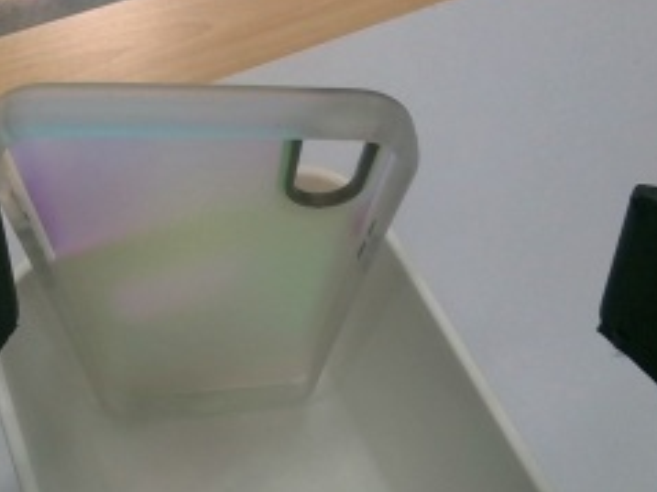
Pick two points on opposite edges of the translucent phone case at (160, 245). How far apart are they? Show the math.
Physical span ≈ 7.8 cm
Edges: (24, 243), (375, 249)
Span in pixels = √((375 - 24)² + (249 - 243)²) = 351 px
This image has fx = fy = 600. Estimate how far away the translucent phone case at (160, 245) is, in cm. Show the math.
Distance = focal length · physical span / span in pixels = 600 · 7.8 / 351 = 13.3 cm
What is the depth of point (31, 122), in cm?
9.1
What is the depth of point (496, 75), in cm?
30.9
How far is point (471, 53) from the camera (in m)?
0.316
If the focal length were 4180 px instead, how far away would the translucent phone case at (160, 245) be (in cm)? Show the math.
Distance = focal length · physical span / span in pixels = 4180 · 7.8 / 351 = 92.9 cm
